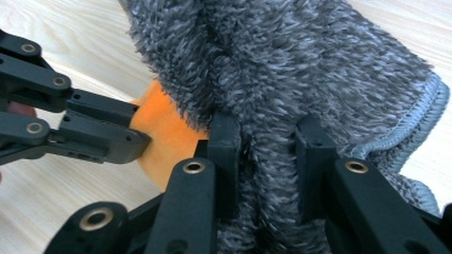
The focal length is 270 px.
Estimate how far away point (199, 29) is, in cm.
8.5
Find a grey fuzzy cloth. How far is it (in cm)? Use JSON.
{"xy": [261, 50], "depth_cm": 8.3}
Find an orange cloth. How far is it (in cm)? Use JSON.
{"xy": [157, 120], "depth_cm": 10.5}
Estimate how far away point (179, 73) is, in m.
0.088
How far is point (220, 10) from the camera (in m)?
0.082
